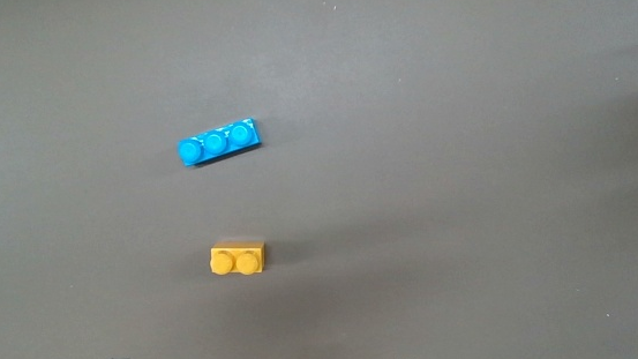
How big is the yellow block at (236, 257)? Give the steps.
Physical span ≈ 6.3 cm
Edge pixels: (211, 257), (263, 257)
Span in the image = 263 − 211 = 52 px
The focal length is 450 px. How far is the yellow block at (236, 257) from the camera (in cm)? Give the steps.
Distance from the camera = focal length × physical span ÷ span in the image = 450 × 6.3 ÷ 52 = 54.5 cm
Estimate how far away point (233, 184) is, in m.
0.58
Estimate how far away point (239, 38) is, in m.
0.55
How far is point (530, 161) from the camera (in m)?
0.56
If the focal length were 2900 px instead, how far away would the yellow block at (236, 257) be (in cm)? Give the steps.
Distance from the camera = focal length × physical span ÷ span in the image = 2900 × 6.3 ÷ 52 = 351.3 cm
